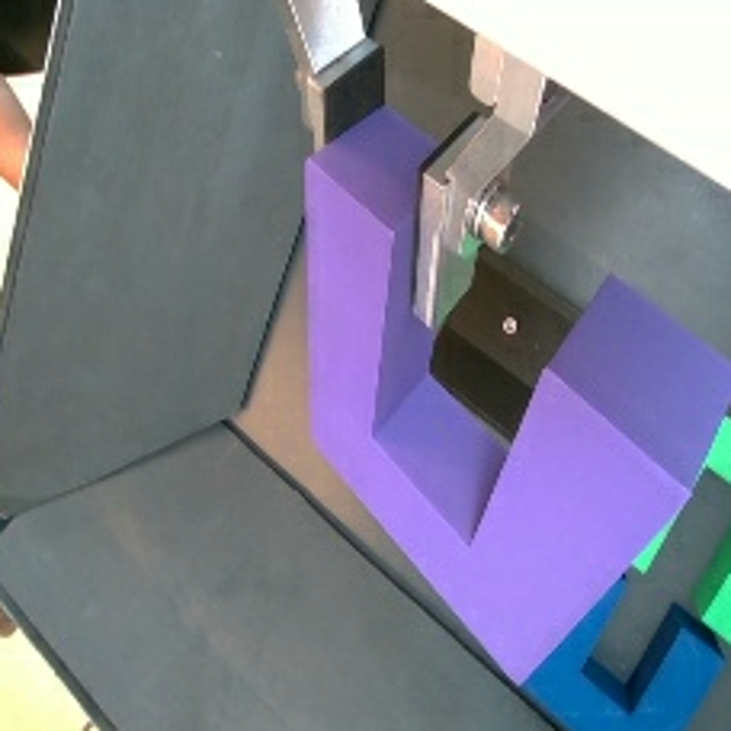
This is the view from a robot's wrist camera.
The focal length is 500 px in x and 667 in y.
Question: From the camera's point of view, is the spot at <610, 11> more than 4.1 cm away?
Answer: yep

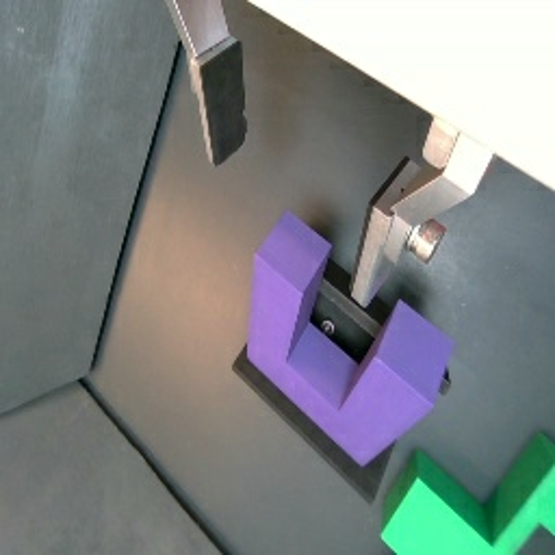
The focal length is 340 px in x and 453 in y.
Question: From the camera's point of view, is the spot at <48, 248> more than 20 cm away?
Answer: yep

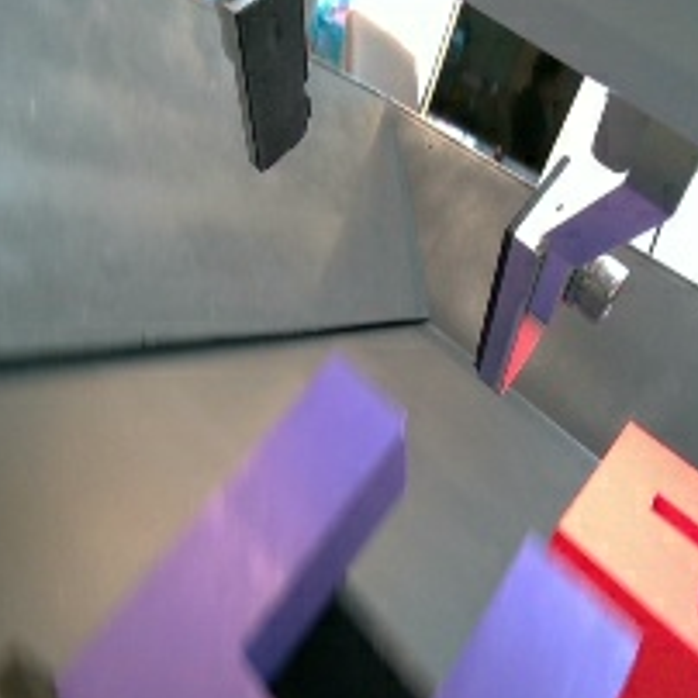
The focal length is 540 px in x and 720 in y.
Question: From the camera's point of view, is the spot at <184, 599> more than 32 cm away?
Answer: nope

